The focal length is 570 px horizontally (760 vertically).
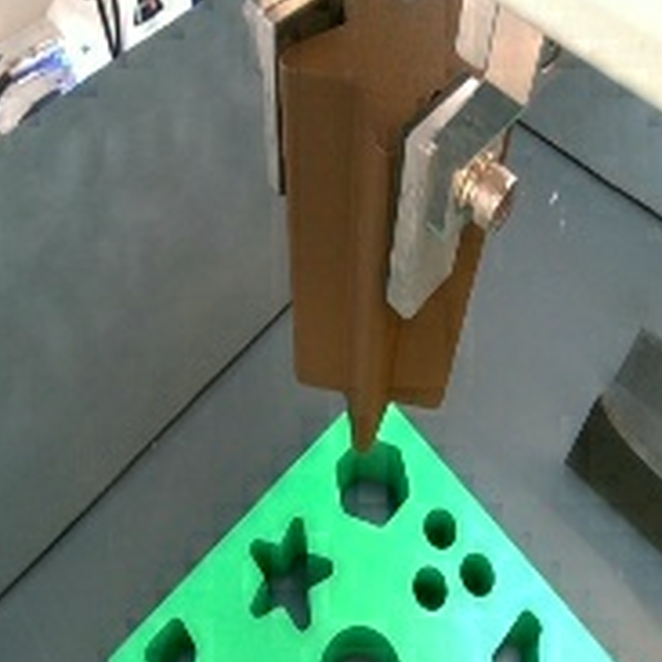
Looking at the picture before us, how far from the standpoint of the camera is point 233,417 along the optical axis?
19.24 inches

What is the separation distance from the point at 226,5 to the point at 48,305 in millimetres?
237

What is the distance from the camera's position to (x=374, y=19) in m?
0.145

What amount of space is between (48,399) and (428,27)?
380 millimetres

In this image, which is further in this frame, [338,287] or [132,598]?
[132,598]

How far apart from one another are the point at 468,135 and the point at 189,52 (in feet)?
1.325

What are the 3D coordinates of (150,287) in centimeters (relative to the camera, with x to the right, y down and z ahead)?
(-14.8, -2.7, 46.1)

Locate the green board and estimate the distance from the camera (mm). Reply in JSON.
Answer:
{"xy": [233, 645], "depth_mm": 354}

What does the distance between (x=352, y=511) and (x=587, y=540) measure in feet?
0.587

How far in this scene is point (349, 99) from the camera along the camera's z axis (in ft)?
0.442

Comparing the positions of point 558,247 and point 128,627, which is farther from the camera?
point 558,247

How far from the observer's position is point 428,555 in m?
0.379

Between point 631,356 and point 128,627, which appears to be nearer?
point 128,627

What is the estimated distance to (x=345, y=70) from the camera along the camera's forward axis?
5.28 inches

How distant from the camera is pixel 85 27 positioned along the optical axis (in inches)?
23.46

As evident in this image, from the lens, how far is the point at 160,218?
0.461 m

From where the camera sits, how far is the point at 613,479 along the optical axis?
43.0 centimetres

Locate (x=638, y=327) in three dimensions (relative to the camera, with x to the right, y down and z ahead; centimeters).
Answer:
(28.1, -0.3, 52.2)
